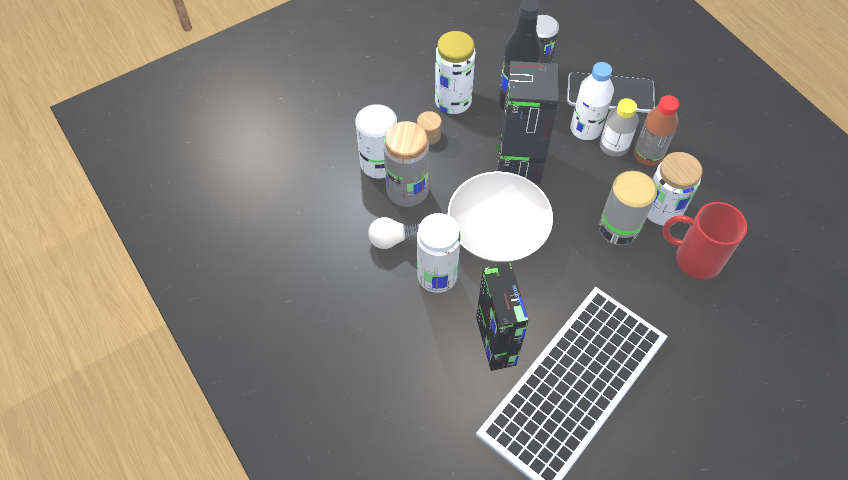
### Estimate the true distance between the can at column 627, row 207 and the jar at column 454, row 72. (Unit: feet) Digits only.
1.2

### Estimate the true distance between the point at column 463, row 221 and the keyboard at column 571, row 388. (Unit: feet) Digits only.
1.1

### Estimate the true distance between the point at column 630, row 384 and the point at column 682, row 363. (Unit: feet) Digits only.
0.3

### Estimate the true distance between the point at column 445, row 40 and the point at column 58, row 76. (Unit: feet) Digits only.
5.1

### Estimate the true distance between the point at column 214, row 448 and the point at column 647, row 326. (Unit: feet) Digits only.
3.6

